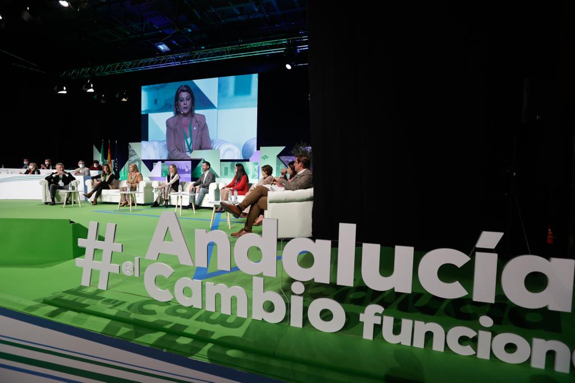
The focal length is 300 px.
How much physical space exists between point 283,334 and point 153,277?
2.99 feet

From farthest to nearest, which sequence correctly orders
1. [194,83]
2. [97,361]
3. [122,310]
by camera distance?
[194,83] → [122,310] → [97,361]

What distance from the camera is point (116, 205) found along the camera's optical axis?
8.23 metres

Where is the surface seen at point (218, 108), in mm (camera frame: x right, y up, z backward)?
(-2070, 2509, -9039)

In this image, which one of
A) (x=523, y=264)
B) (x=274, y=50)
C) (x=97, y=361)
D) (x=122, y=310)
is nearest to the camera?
(x=523, y=264)

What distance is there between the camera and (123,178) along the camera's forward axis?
10711 millimetres

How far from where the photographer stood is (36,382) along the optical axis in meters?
1.43

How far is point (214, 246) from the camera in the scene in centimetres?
368

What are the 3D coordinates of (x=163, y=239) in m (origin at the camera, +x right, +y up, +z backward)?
(-0.77, -0.30, -1.86)

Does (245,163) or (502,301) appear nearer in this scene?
(502,301)

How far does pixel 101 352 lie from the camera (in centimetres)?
156

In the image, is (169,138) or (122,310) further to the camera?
(169,138)

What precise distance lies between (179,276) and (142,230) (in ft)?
8.34

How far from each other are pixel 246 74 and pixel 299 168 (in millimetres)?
6031

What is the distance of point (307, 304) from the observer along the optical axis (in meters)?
1.99

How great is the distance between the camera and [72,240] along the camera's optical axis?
322cm

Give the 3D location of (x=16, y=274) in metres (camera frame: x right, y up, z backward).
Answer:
(-2.45, -0.75, -2.71)

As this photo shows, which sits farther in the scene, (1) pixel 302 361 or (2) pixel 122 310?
(2) pixel 122 310

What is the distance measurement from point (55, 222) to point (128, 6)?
6.09 metres

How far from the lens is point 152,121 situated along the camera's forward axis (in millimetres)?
9945

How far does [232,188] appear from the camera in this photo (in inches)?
263

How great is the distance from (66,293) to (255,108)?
23.8 feet

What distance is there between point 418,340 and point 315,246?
27.1 inches
